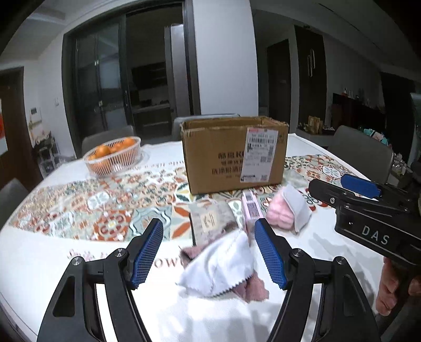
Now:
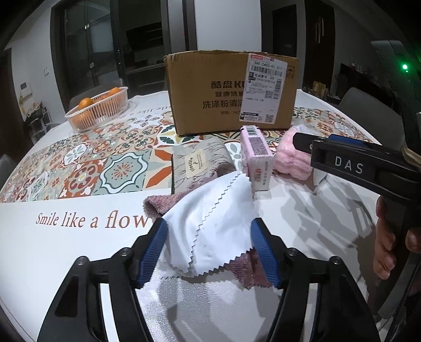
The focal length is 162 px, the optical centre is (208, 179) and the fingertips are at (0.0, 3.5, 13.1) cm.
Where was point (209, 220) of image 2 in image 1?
[223, 262]
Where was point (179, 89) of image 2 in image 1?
[194, 159]
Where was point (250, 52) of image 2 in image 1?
[248, 126]
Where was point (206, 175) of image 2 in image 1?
[218, 232]
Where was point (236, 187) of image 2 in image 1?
[239, 240]
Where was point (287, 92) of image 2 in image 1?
[278, 155]
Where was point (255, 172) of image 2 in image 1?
[251, 228]
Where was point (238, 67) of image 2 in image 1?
[239, 141]
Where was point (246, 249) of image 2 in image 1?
[245, 277]
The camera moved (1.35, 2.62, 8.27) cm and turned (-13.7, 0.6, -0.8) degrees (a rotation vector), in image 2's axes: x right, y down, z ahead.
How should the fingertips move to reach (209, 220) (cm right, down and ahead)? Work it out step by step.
In image 1: (223, 262)
Lens distortion: large, but it has little effect on this depth
Without the rotation = (223, 262) rotated by (13.7, -0.6, 0.8) degrees = (219, 218)
Shift in x = 219 - 209 = 10 px
Pixels from centre = 219 - 208 = 11 px
Depth = (focal length * move right - pixels from centre * move ahead) / shift = (162 * 1.35 - 11 * 8.27) / 10 = (218.7 - 90.97) / 10 = 127.73 / 10 = 12.8 cm
Right of the camera ≈ 0.1 cm
Down from the camera ≈ 3.4 cm
From the fingertips = (right, down, depth) - fingertips = (0.1, 3.4, 12.8) - (0.0, 3.5, 13.1) = (0.1, -0.1, -0.3) cm
Between the fingers? yes
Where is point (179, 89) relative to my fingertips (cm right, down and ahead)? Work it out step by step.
In image 1: (194, 159)
Lens distortion: too large to triangulate
Depth ≈ 22.5 cm
Right of the camera ≈ -4.6 cm
Down from the camera ≈ -14.1 cm
From the fingertips = (right, down, depth) - fingertips = (-4.6, -14.1, 22.5) - (0.0, 3.5, 13.1) = (-4.6, -17.6, 9.4) cm
Between the fingers? no
